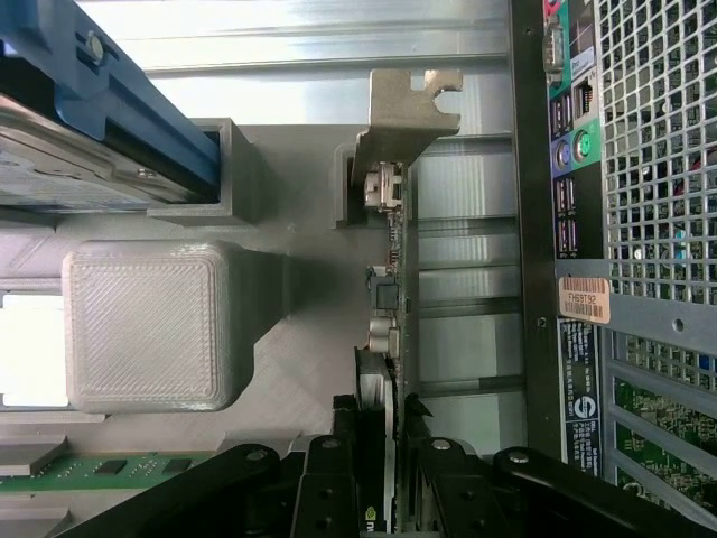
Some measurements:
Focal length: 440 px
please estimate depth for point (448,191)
about 21.7 centimetres
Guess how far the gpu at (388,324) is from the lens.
about 14.7 centimetres
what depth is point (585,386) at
about 20.4 centimetres
